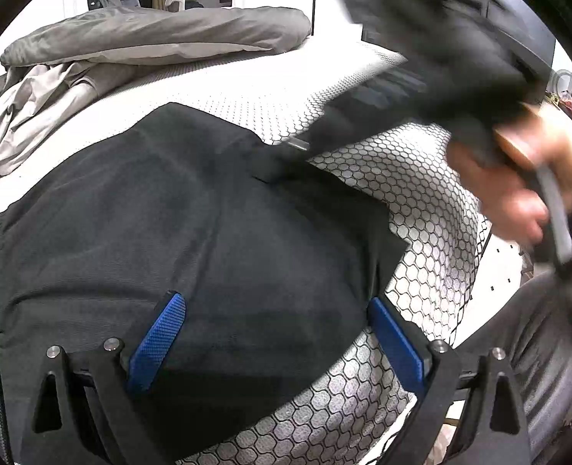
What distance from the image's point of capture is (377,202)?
170 mm

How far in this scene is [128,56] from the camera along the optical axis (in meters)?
0.367

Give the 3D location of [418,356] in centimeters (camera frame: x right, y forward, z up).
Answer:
(4.7, 6.7, -4.4)

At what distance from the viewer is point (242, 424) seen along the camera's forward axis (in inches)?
3.82

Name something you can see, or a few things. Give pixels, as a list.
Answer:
- grey duvet (148, 30)
- black pants (175, 234)

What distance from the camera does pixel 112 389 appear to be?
0.043 m

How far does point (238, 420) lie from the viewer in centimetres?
9.8

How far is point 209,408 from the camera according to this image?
0.097 m

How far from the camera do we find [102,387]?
0.042m

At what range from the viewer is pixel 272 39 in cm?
50.5

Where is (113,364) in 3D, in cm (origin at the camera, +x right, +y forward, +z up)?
(-5.6, 5.3, -4.3)
